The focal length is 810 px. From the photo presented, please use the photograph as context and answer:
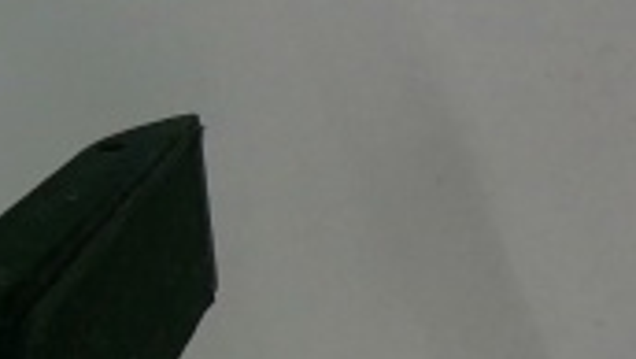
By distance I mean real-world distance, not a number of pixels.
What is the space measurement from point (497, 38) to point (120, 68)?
10.4 cm

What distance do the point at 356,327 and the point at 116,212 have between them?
0.15m

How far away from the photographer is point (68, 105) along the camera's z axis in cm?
23.4

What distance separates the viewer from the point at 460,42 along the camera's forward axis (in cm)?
22.1

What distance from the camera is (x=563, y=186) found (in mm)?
215

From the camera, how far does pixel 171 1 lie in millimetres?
232

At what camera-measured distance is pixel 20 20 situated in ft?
0.78

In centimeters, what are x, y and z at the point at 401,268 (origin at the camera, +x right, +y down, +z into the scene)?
(2.3, 2.4, 22.0)

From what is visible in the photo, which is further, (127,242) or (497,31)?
(497,31)

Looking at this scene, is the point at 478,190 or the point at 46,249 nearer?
the point at 46,249

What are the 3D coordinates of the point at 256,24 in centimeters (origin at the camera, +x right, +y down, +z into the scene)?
(-1.6, -4.3, 22.8)

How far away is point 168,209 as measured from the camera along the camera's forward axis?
0.09 m

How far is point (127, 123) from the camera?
0.760ft

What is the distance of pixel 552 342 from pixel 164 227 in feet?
0.50

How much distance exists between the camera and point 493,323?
0.22m

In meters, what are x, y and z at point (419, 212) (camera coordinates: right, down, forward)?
(0.028, 0.009, 0.220)

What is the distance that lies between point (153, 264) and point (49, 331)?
18 millimetres

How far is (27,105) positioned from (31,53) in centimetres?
1.4

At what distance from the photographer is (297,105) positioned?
0.741ft

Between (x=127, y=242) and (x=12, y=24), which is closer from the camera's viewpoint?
(x=127, y=242)

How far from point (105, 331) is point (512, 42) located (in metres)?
0.17
